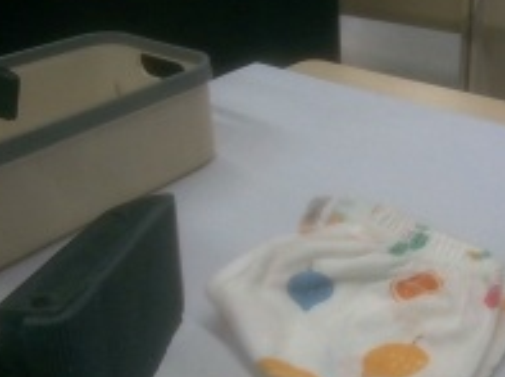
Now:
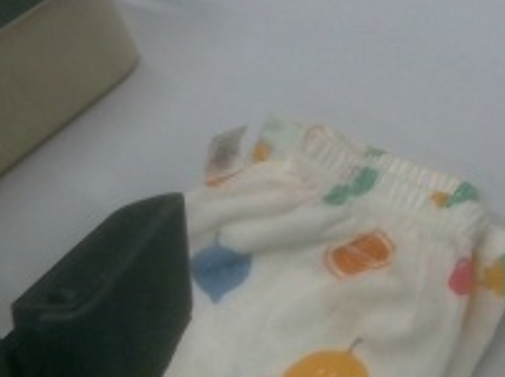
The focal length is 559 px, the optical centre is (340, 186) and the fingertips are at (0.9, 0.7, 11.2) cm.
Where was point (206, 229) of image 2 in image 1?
[302, 260]
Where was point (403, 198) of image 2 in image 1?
[447, 253]
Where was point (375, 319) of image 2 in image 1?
[431, 323]
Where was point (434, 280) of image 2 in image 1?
[473, 301]
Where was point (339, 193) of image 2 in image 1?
[400, 247]
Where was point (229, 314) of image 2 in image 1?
[319, 317]
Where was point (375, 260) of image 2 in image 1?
[428, 290]
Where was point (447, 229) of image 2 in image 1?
[480, 271]
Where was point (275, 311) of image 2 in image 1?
[355, 317]
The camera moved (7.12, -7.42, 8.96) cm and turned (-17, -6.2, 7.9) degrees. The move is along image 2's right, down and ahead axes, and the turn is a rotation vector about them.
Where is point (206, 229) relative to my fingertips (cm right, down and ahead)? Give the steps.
In image 1: (302, 260)
Lens distortion: small
Without the rotation = (302, 260) rotated by (17, 6.2, -7.9) degrees = (362, 94)
Shift in x = 362 - 206 = 156 px
Pixels from centre = 362 - 340 = 22 px
Depth = (focal length * move right - pixels from centre * move ahead) / shift = (559 * 7.12 - 22 * 8.96) / 156 = (3980.08 - 197.12) / 156 = 3782.96 / 156 = 24.2 cm
Right of the camera = (x - centre x) * depth / focal length = (206 - 340) * 24.2 / 559 = -5.8 cm
Down from the camera = (y - centre y) * depth / focal length = (229 - 186) * 24.2 / 559 = 1.9 cm
From the fingertips = (right, down, depth) - fingertips = (-5.8, 1.9, 24.2) - (0.9, 0.7, 11.2) = (-6.7, 1.2, 13.0) cm
Between the fingers? no
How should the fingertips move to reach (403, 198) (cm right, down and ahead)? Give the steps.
In image 1: (447, 253)
Lens distortion: small
Without the rotation = (447, 253) rotated by (17, 6.2, -7.9) degrees = (510, 65)
Shift in y = 65 - 198 = -133 px
Pixels from centre = 65 - 186 = -121 px
Depth = (focal length * move down - pixels from centre * move ahead) / shift = (559 * (-7.42) - (-121) * 8.96) / (-133) = (-4147.78 - (-1084.16)) / (-133) = -3063.62 / (-133) = 23.0 cm
Right of the camera = (x - centre x) * depth / focal length = (403 - 340) * 23.0 / 559 = 2.6 cm
Down from the camera = (y - centre y) * depth / focal length = (198 - 186) * 23.0 / 559 = 0.5 cm
From the fingertips = (right, down, depth) - fingertips = (2.6, 0.5, 23.0) - (0.9, 0.7, 11.2) = (1.7, -0.2, 11.8) cm
Between the fingers? no
